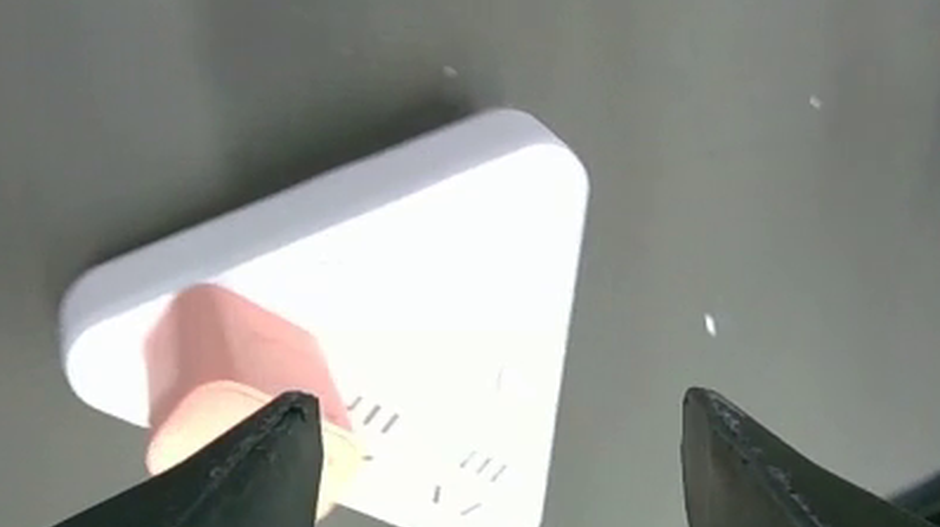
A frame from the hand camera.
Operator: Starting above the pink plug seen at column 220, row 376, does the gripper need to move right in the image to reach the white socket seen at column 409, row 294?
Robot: yes
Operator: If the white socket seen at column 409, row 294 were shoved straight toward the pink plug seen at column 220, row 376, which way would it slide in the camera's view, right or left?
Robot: left
